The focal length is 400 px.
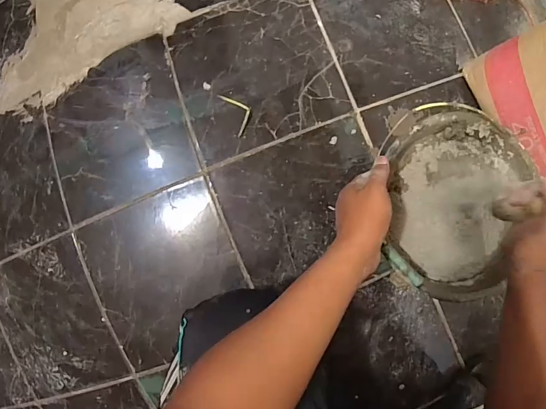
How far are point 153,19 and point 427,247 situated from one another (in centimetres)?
68.3

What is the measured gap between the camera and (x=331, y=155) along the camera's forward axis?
72.4cm

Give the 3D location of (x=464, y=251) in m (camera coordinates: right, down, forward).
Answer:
(0.297, 0.080, 0.566)

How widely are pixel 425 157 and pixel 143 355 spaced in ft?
2.094

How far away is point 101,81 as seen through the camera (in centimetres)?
73.2

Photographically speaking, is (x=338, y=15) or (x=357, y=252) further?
(x=338, y=15)

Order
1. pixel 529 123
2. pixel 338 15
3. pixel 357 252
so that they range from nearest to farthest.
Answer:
pixel 357 252 < pixel 529 123 < pixel 338 15

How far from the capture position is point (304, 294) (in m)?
0.382

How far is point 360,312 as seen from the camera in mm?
717

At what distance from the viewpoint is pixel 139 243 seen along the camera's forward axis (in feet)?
2.383

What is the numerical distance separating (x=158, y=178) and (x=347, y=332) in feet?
1.503

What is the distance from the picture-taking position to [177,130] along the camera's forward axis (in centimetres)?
73.0

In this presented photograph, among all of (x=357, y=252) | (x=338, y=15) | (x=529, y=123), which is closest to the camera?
(x=357, y=252)

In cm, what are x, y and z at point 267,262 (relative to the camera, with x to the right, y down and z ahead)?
(-1.1, 10.6, 72.0)

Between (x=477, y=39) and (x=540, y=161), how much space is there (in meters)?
0.338

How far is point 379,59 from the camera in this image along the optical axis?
724 mm

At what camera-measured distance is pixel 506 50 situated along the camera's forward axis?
58.3 centimetres

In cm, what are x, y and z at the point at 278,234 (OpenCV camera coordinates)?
(1.0, 5.5, 72.1)

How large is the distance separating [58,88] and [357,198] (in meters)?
0.666

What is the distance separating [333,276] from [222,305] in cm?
14.5

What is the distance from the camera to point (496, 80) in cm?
61.1

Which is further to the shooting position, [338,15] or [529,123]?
[338,15]
